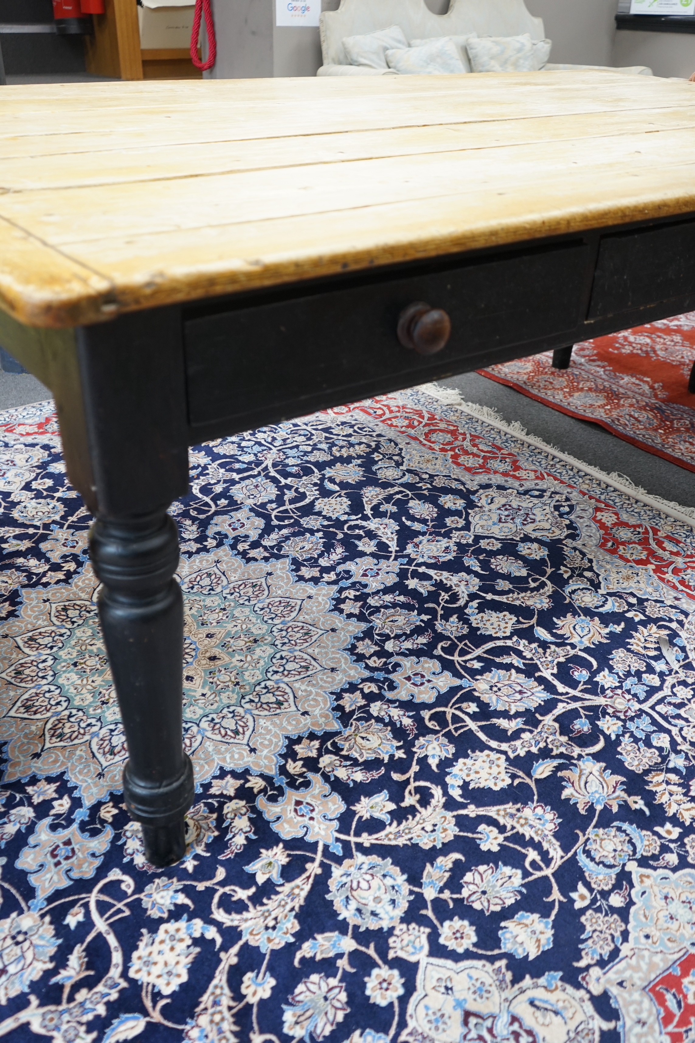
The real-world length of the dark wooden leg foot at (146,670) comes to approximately 0.43 m.
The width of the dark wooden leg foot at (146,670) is 0.08 m.
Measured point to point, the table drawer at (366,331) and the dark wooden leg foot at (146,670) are 0.49 m apart.
